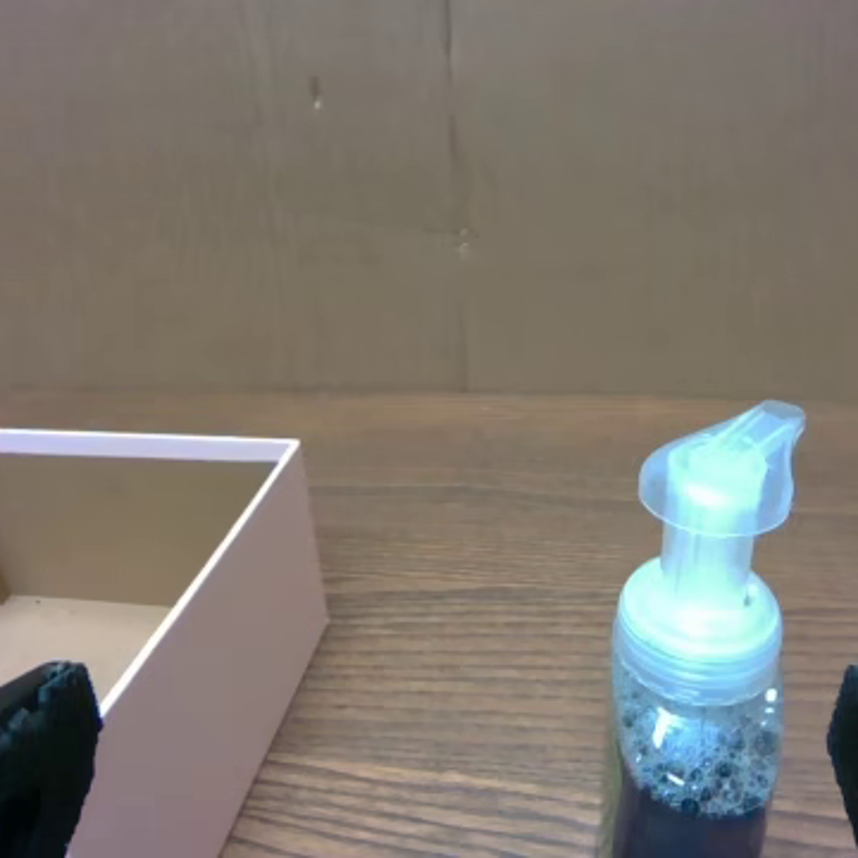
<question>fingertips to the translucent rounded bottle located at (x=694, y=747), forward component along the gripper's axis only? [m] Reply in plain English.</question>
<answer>About 0.065 metres, forward only.</answer>
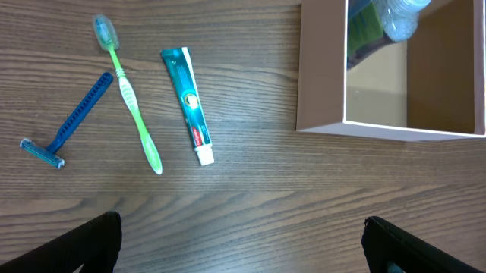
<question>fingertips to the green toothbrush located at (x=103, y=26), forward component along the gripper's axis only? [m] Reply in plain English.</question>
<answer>About 0.217 metres, forward only.</answer>
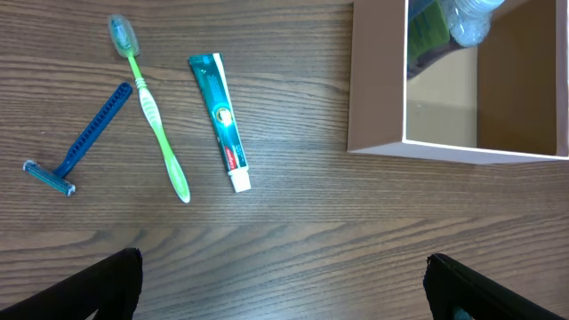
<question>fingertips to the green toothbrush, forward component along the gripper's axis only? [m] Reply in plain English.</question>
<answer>About 0.215 metres, forward only.</answer>
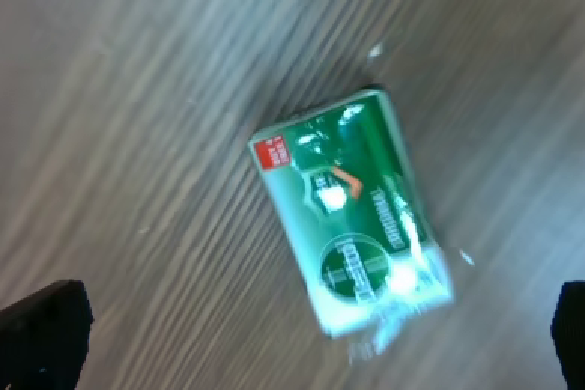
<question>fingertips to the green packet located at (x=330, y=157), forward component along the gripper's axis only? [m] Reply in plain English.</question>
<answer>About 0.089 metres, forward only.</answer>
